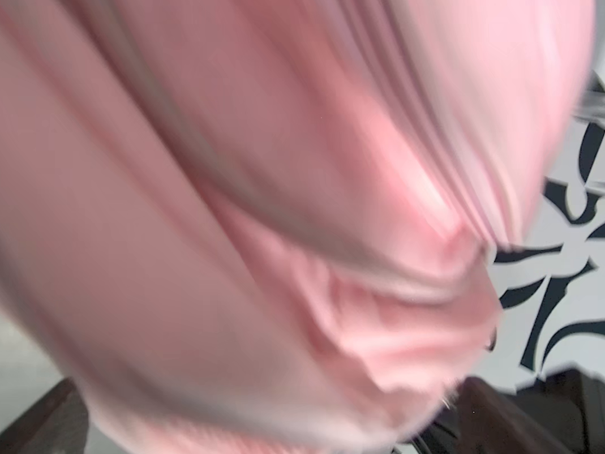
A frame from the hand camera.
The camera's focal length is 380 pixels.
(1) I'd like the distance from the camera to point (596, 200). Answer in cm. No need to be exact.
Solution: Maybe 74 cm.
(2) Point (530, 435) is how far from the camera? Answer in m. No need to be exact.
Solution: About 0.07 m.
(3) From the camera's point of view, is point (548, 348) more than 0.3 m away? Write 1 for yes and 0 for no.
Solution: 1
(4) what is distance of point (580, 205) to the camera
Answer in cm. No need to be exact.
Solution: 75 cm, roughly.
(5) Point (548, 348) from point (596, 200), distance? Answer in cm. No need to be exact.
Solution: About 26 cm.
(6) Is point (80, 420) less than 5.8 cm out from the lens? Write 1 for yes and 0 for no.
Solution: 0
